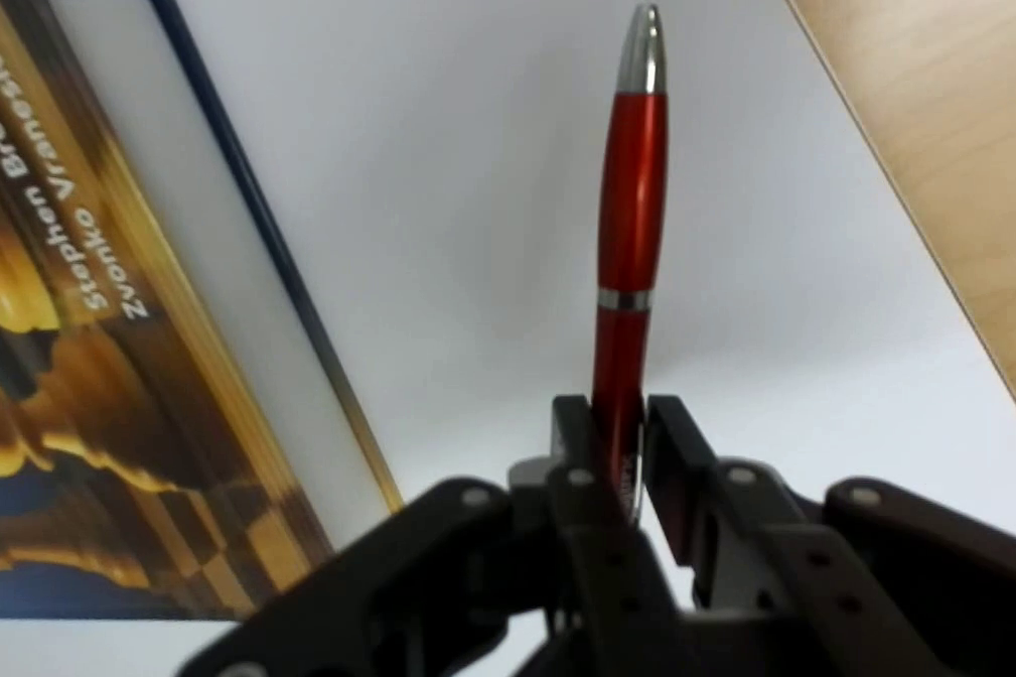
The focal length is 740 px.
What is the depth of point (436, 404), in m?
0.227
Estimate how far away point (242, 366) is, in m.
0.195
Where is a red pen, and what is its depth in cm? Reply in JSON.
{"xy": [633, 192], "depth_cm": 14.0}
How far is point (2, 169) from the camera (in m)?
0.174
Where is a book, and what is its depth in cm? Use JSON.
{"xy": [62, 352], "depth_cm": 20.1}
